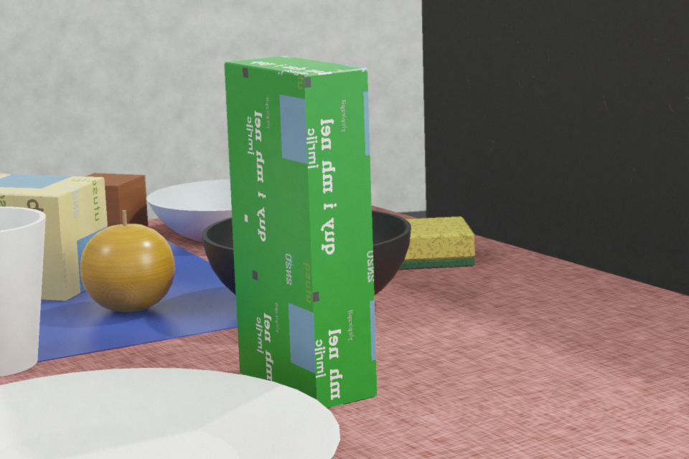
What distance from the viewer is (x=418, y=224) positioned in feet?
3.73

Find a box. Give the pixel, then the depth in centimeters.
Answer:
[303,225], 80.2 centimeters

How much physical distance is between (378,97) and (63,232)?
3446mm

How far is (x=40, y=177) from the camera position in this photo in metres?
1.10

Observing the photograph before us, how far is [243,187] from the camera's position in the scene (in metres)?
0.85

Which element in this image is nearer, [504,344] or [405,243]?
[504,344]

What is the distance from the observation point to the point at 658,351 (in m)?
0.90

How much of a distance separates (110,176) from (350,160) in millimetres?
483

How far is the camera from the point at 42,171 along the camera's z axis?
4.36 metres

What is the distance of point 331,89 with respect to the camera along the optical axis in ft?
2.59

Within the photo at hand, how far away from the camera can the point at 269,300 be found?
84.5cm

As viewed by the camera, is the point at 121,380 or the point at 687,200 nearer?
the point at 121,380

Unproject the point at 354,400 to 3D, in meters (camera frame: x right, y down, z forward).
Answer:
(0.005, 0.092, 0.831)

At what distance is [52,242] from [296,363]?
0.28 meters

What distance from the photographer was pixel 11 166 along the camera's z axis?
14.241 ft

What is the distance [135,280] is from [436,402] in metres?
0.25

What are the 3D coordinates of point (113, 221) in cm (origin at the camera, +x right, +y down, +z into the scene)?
(-18.2, -0.7, 121.3)
